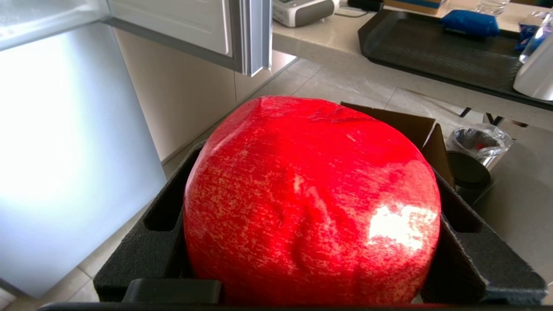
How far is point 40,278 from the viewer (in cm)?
93.9

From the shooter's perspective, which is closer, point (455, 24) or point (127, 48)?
point (455, 24)

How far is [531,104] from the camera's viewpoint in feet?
1.375

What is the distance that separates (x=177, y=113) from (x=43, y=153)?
22.38 inches

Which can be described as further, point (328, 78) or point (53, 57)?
point (328, 78)

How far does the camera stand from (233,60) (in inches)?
21.65

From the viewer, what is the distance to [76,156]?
0.876 metres

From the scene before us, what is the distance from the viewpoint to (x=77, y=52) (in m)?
0.764

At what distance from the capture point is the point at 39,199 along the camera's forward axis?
83.3 cm

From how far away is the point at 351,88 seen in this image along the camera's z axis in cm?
209.8

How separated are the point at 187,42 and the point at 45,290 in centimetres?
102.8

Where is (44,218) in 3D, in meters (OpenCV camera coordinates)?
(-0.732, 0.198, 0.866)

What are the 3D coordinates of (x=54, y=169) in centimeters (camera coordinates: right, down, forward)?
(-67.4, 4.3, 83.6)

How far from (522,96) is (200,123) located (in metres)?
1.299

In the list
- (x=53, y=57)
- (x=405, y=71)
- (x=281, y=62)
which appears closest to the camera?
(x=405, y=71)

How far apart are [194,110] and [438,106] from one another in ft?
5.357

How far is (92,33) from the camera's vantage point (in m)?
0.780
